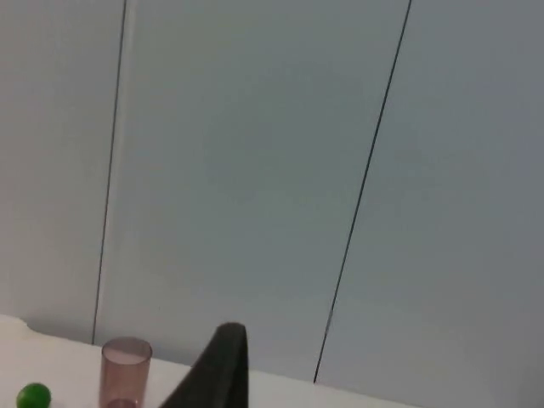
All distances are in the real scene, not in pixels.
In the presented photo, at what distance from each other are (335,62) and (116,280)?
1.692ft

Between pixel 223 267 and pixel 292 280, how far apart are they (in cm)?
11.8

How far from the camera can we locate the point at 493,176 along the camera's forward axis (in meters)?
0.783

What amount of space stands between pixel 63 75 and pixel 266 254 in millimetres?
422

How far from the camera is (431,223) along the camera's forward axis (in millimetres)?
815

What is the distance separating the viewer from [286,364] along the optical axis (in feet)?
3.019

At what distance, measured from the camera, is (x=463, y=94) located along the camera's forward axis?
750mm

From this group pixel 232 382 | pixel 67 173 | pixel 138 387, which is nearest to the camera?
pixel 232 382

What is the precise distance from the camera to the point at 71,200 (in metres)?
0.865

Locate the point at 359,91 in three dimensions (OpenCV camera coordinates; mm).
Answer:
(129, -187, 762)

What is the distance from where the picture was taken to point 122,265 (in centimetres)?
89.3

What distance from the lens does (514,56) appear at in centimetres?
72.8

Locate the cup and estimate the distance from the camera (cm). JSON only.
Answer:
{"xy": [125, 373], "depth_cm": 71.8}

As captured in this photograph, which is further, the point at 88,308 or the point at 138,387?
the point at 88,308

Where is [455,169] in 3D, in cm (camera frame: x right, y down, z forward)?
(27.7, -7.4, 78.5)

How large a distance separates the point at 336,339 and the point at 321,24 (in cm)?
51.1

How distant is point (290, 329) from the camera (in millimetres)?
898
